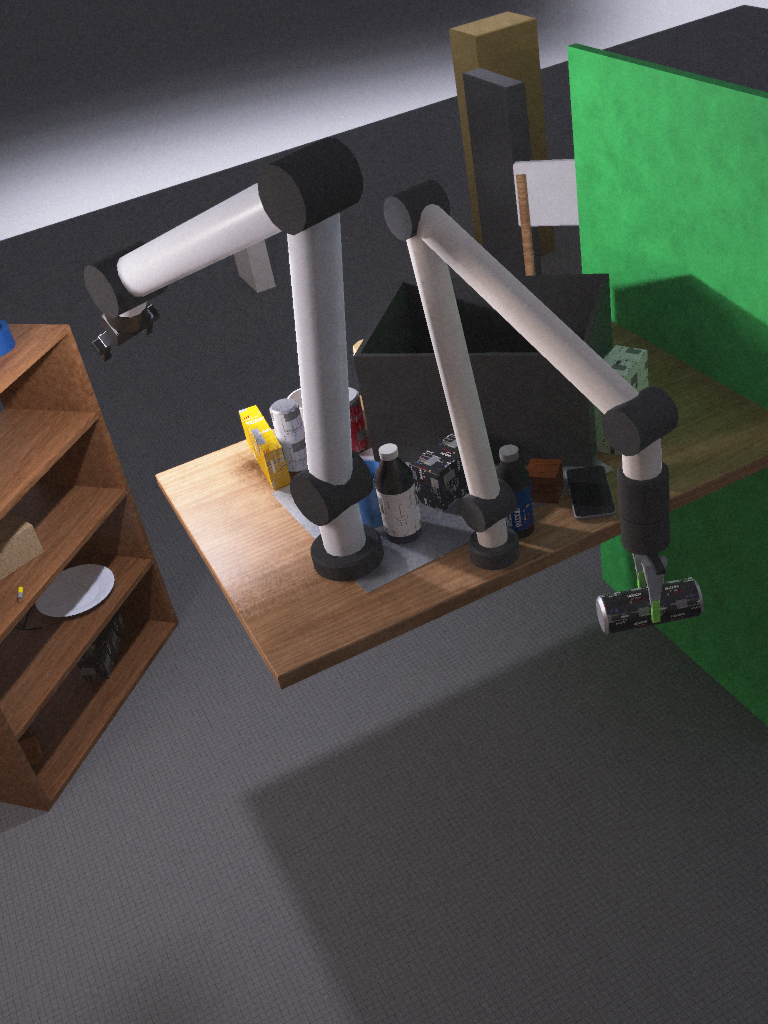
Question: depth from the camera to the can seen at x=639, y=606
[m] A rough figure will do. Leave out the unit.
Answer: 1.5

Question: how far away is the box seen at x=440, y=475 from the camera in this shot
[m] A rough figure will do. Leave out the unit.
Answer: 1.8

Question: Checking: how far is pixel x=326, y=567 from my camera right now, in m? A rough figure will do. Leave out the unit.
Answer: 1.8

